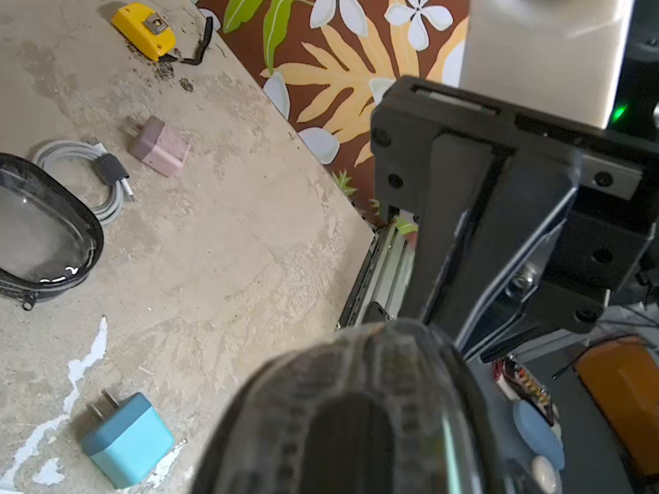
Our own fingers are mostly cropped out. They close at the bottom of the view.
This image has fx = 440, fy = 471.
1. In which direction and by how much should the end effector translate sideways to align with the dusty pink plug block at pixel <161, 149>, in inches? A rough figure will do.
Around 9 inches left.
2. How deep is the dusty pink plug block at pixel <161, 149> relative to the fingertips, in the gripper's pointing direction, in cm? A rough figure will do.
Approximately 37 centimeters.
